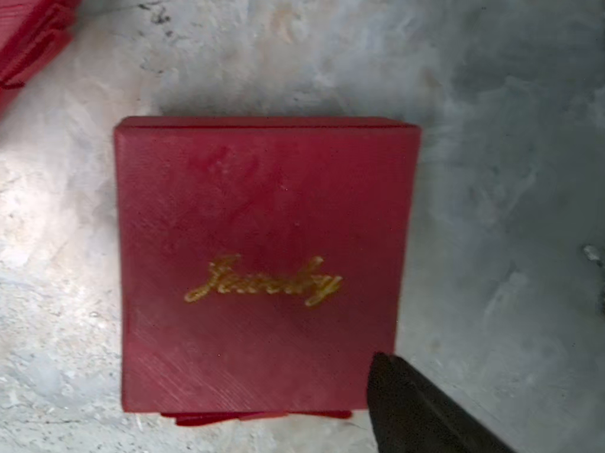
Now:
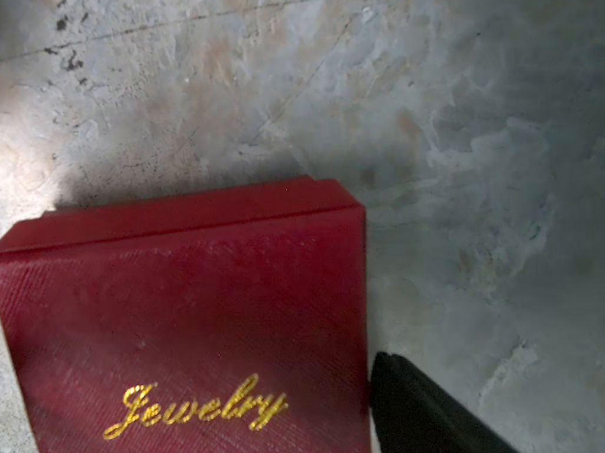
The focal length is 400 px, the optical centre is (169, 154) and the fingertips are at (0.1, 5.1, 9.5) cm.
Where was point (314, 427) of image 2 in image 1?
[357, 311]
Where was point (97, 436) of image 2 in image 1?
[181, 297]
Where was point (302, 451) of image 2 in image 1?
[344, 332]
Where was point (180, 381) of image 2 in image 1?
[257, 255]
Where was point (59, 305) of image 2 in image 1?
[174, 175]
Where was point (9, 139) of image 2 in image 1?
[101, 82]
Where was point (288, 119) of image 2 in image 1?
[335, 71]
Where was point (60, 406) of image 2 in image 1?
[156, 266]
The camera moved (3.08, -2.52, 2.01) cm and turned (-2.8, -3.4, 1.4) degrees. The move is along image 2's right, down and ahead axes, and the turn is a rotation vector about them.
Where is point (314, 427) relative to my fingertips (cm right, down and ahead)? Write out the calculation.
In image 1: (357, 311)
Lens distortion: small
Without the rotation = (357, 311) rotated by (2.8, 3.4, -1.4) degrees = (387, 288)
Parallax in y = 288 − 427 = -139 px
Pixels from centre = 288 − 154 = 134 px
Depth = (focal length × move down − pixels from centre × move ahead) ÷ parallax = (400 × (-2.52) − 134 × 2.01) ÷ (-139) = (-1008 − 269.34) ÷ (-139) = -1277.34 ÷ (-139) = 9.2 cm
Right of the camera ≈ 3.3 cm
Down from the camera ≈ 5.9 cm
Offset = (right, down, depth) − fingertips = (3.3, 5.9, 9.2) − (0.1, 5.1, 9.5) = (3.2, 0.8, -0.3) cm
Between the fingers? maybe
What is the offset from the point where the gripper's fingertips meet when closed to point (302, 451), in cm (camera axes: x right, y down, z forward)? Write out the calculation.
In image 1: (344, 332)
Lens distortion: small
Without the rotation = (344, 332) rotated by (2.8, 3.4, -1.4) degrees = (373, 309)
Parallax in y = 309 − 451 = -142 px
Pixels from centre = 309 − 154 = 155 px
Depth = (focal length × move down − pixels from centre × move ahead) ÷ parallax = (400 × (-2.52) − 155 × 2.01) ÷ (-142) = (-1008 − 311.55) ÷ (-142) = -1319.55 ÷ (-142) = 9.3 cm
Right of the camera ≈ 3.1 cm
Down from the camera ≈ 6.5 cm
Offset = (right, down, depth) − fingertips = (3.1, 6.5, 9.3) − (0.1, 5.1, 9.5) = (3.0, 1.4, -0.2) cm
Between the fingers? maybe
